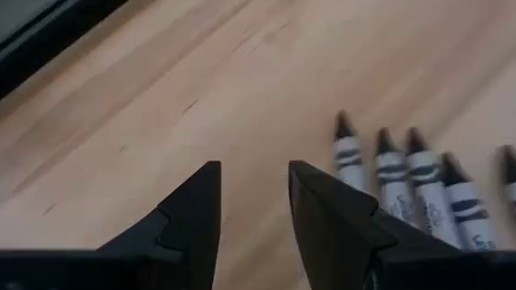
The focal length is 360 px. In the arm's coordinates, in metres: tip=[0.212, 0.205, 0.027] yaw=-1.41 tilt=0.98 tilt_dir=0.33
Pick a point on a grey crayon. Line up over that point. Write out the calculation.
Grey crayon: pixel (470, 214)
Going straight down, the gripper lands at: (277, 214)
Offset right in the picture: about 0.062 m
Offset up in the picture: about -0.008 m
Picture right, in the arm's axes = (cos(yaw), sin(yaw)) = (cos(-1.41), sin(-1.41)) = (0.160, -0.987)
Picture up, in the arm's axes = (-sin(yaw), cos(yaw)) = (0.987, 0.160)
Move = offset right * picture right + offset up * picture up = 0.062 * (0.160, -0.987) + (-0.008) * (0.987, 0.160) = (0.002, -0.062) m
New position = tip + move = (0.212, 0.205) + (0.002, -0.062) = (0.214, 0.143) m
Distance to move = sqrt(0.002^2 + (-0.062)^2) = 0.062 m
Lined up to begin with (within 0.02 m)? 0.062 >= 0.02, so no
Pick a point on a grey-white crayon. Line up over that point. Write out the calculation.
Grey-white crayon: pixel (423, 164)
Going straight down, the gripper lands at: (277, 214)
Offset right in the picture: about 0.052 m
Offset up in the picture: about 0.011 m
Picture right, in the arm's axes = (cos(yaw), sin(yaw)) = (cos(-1.41), sin(-1.41)) = (0.160, -0.987)
Picture up, in the arm's axes = (-sin(yaw), cos(yaw)) = (0.987, 0.160)
Move = offset right * picture right + offset up * picture up = 0.052 * (0.160, -0.987) + 0.011 * (0.987, 0.160) = (0.019, -0.050) m
New position = tip + move = (0.212, 0.205) + (0.019, -0.050) = (0.231, 0.155) m
Distance to move = sqrt(0.019^2 + (-0.050)^2) = 0.053 m
Lined up to begin with (within 0.02 m)? 0.053 >= 0.02, so no
